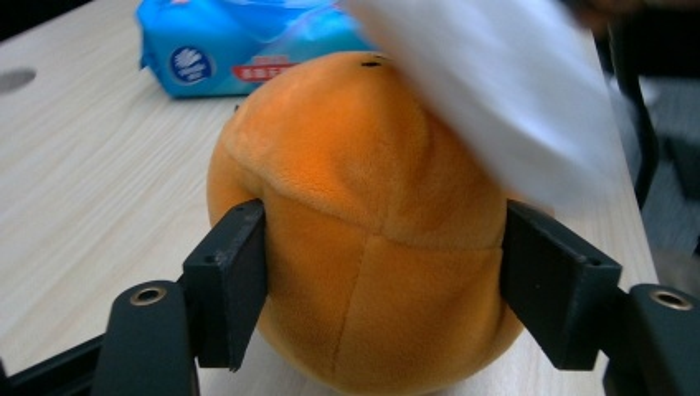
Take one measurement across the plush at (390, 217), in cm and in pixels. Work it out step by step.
Physical size ≈ 5.6 cm
Edge pixels: (268, 274), (485, 173)
Apparent size = √((485 - 268)² + (274 - 173)²) = 239 px
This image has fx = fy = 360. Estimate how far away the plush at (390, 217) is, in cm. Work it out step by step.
Distance = focal length × physical size / apparent size = 360 × 5.6 / 239 = 8.4 cm
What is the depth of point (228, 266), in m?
0.07
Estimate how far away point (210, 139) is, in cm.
26.1
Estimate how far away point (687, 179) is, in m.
1.06
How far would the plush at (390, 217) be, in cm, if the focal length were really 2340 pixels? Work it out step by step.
Distance = focal length × physical size / apparent size = 2340 × 5.6 / 239 = 54.8 cm
